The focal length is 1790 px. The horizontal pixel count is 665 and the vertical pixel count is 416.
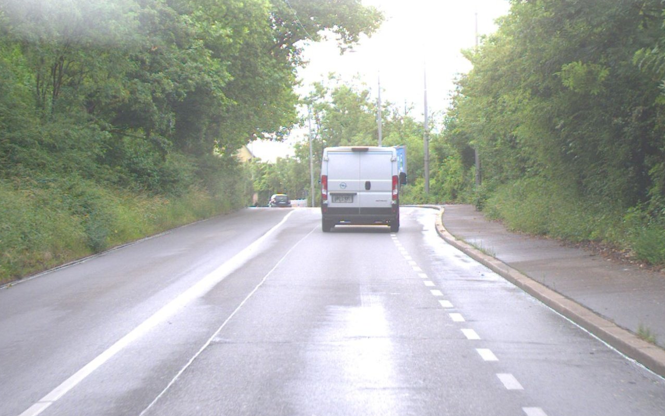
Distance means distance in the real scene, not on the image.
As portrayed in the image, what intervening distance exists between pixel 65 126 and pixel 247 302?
2233 cm

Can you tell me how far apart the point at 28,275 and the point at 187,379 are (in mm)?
16640

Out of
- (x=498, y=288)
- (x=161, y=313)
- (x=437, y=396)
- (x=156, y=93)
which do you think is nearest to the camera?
(x=437, y=396)

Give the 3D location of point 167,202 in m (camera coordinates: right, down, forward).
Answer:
(-4.98, -0.17, 54.21)

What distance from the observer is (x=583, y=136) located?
121 ft

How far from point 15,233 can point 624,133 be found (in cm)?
1068

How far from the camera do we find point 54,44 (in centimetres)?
4029

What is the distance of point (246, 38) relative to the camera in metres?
66.7

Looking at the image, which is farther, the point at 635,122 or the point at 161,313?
the point at 635,122

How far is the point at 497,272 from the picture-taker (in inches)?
1064

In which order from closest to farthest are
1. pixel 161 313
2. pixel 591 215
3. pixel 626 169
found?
pixel 161 313
pixel 626 169
pixel 591 215

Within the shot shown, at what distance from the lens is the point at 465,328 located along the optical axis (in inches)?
694

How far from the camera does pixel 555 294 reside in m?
21.5

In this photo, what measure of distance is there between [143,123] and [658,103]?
27322 mm

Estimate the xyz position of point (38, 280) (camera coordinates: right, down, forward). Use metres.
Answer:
(-4.66, 1.15, 28.50)

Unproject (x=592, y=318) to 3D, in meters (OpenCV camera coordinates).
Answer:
(2.65, 1.12, 18.21)

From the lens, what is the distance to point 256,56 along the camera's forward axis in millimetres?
78319

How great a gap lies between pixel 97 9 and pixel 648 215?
18.7 m

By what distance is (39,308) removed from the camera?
858 inches

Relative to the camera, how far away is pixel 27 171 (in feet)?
131

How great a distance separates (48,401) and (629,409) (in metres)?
3.91

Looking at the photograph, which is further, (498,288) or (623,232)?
(623,232)
